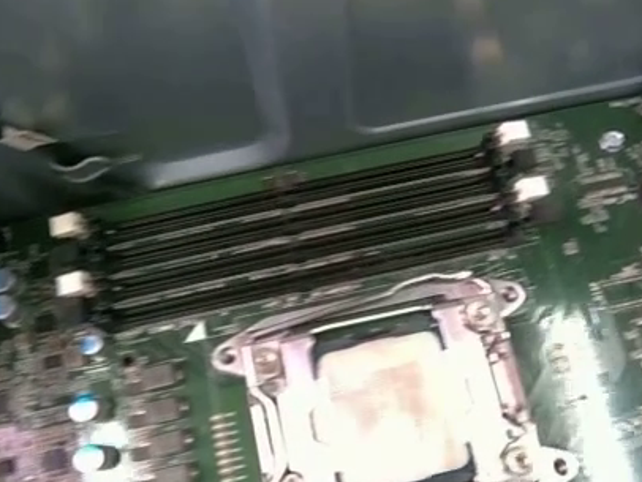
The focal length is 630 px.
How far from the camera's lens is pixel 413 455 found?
18.2 cm

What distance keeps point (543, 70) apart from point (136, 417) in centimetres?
17.1

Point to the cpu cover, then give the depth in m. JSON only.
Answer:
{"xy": [263, 419], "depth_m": 0.193}

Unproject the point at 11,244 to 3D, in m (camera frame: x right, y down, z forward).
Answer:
(-0.106, 0.001, 0.219)

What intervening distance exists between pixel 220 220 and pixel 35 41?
8.3 cm

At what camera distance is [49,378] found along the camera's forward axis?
0.203m

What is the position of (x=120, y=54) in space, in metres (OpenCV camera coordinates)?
(-0.050, -0.046, 0.161)

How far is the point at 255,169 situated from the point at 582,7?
0.378 feet

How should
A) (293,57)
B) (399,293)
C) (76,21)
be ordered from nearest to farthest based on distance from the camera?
(76,21) → (293,57) → (399,293)

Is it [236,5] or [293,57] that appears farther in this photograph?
[293,57]

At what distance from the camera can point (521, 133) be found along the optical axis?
203 millimetres

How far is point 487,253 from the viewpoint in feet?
0.684

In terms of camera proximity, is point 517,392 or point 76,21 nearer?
point 76,21

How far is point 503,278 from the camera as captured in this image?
0.676 feet

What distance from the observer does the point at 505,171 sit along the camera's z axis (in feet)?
0.673

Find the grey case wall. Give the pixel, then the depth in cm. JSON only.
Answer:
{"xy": [324, 0], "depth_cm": 15.5}

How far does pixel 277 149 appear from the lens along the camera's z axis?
219mm

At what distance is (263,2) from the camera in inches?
5.97

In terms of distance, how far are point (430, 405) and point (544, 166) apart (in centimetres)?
9.4
